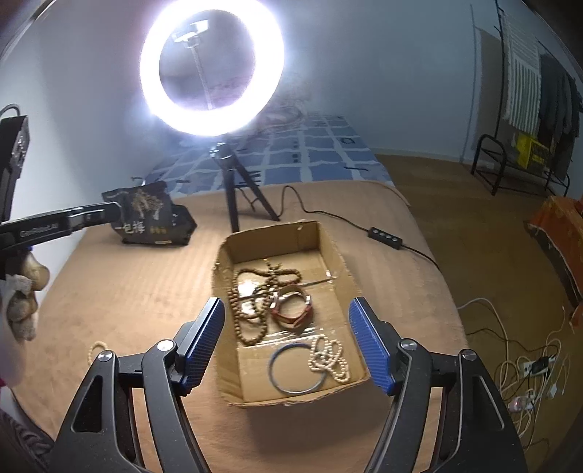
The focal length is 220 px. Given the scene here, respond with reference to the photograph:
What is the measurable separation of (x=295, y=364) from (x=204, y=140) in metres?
1.133

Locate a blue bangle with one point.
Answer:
(296, 371)

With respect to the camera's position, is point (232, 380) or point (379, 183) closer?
point (232, 380)

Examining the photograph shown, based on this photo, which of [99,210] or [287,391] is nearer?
[99,210]

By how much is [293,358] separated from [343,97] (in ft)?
5.134

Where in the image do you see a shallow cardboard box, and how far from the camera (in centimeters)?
(330, 251), 33.3 centimeters

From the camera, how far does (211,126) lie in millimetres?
316

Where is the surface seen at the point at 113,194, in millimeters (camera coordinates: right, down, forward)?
(-402, -110, 395)

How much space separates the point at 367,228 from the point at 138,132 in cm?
102.7

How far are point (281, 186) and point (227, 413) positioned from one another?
519mm

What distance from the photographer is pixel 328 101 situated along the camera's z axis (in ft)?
4.240

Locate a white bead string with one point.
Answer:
(330, 358)

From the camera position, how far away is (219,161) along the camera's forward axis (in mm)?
364

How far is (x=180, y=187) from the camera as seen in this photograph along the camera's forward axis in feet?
2.213

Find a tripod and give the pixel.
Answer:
(233, 197)

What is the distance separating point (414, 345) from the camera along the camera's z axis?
71 mm

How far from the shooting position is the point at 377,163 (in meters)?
0.685

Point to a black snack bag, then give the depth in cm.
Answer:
(149, 215), 41.2 cm

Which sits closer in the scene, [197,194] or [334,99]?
[197,194]

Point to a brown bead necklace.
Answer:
(251, 302)

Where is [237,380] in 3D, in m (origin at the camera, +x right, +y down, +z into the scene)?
(-0.060, 0.166, 0.228)

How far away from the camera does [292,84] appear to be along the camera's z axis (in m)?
0.856

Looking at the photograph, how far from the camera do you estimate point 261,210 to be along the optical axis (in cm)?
51.0
